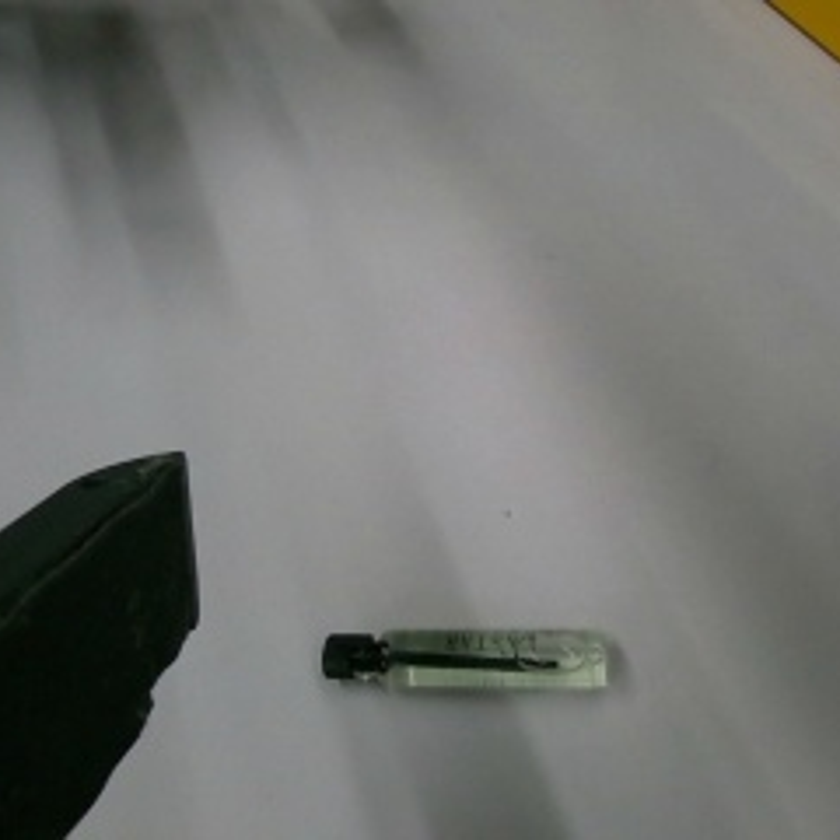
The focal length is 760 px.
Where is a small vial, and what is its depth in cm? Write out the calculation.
Position in the image: (477, 659)
Edge pixels: (323, 659), (607, 659)
Apparent size = 607 - 323 = 284 px
Physical size: about 5.2 cm
Distance = focal length * physical size / apparent size = 760 * 5.2 / 284 = 13.9 cm
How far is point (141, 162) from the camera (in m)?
0.24
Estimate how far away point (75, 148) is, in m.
0.24
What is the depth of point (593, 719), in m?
0.14
